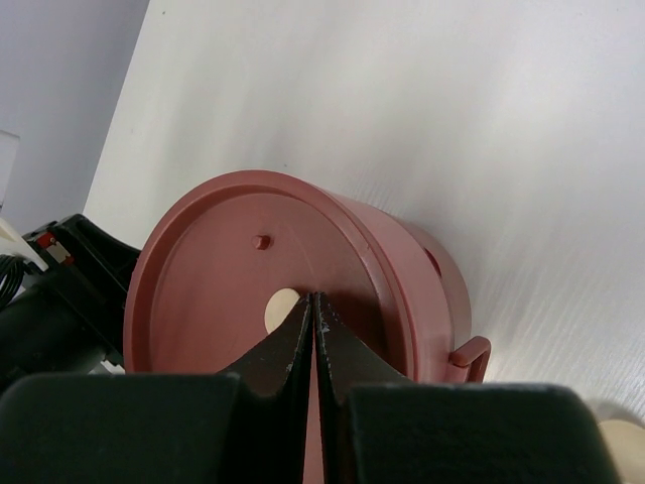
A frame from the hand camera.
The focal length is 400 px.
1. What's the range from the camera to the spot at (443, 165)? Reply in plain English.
The spot at (443, 165) sits 28.8 centimetres from the camera.
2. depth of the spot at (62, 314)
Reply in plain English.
The spot at (62, 314) lies at roughly 20.7 centimetres from the camera.
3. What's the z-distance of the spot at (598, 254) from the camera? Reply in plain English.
The range from the camera to the spot at (598, 254) is 24.1 centimetres.
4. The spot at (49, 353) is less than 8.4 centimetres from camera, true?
No
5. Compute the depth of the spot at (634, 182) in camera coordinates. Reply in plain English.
The spot at (634, 182) is at a depth of 23.3 centimetres.
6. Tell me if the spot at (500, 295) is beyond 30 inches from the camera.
No
